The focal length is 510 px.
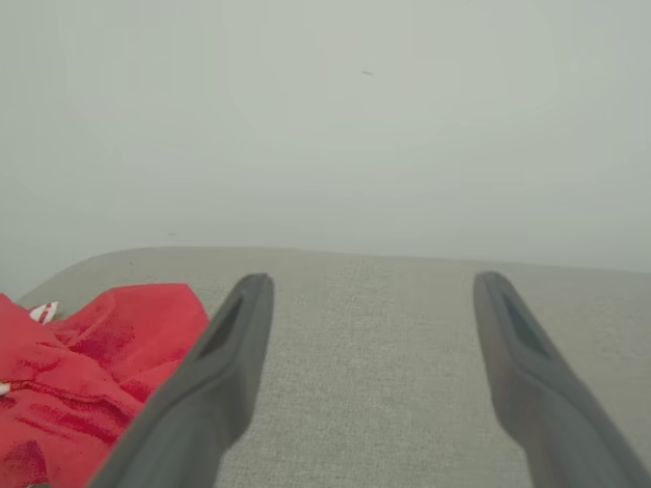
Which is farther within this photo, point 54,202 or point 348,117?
point 54,202

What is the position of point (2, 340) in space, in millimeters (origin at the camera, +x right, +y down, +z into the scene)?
(-177, 53, 297)

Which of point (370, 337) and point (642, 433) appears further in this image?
point (370, 337)

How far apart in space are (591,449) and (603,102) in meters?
0.61

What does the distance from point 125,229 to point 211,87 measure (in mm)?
246

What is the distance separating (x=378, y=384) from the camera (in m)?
0.32

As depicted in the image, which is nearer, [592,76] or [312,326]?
[312,326]

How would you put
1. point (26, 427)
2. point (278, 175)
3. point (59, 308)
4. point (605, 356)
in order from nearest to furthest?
point (26, 427) < point (605, 356) < point (59, 308) < point (278, 175)

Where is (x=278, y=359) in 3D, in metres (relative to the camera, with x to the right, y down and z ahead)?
(-0.031, 0.077, 0.343)

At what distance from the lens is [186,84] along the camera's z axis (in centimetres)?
64.8

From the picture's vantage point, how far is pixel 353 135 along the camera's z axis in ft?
2.08

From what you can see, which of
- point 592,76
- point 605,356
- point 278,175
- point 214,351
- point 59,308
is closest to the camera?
point 214,351

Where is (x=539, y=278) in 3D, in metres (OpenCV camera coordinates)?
(0.198, 0.032, 0.451)

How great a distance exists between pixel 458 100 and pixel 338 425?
1.432 ft

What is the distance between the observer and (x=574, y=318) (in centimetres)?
37.8

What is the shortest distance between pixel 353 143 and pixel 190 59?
218mm

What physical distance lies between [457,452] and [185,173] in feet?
1.77

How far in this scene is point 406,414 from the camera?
291mm

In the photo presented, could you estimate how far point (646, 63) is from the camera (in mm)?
535

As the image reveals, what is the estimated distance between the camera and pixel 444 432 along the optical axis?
0.28m

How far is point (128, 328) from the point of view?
328 mm

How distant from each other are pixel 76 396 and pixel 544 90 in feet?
1.80

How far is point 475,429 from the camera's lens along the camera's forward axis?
0.28 meters
